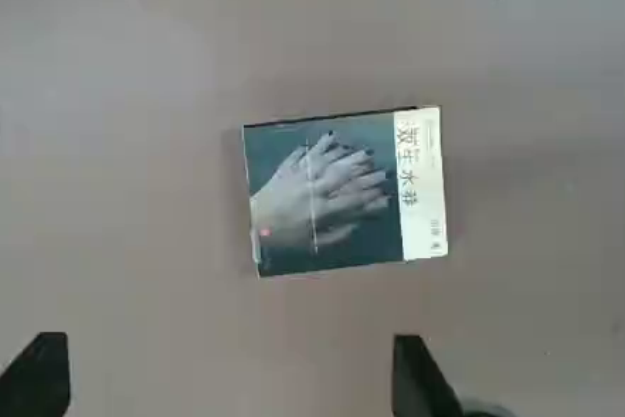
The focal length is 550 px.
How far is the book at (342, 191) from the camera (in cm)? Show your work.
Actual size: about 20.8 cm
Endpoints: (250, 201), (442, 182)
Size in the image = sqrt((442 - 250)^2 + (201 - 182)^2) = 193 px
Depth = focal length * actual size / size in the image = 550 * 20.8 / 193 = 59.3 cm
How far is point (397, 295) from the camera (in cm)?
63.2
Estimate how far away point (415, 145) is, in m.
0.586
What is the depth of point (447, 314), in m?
0.632
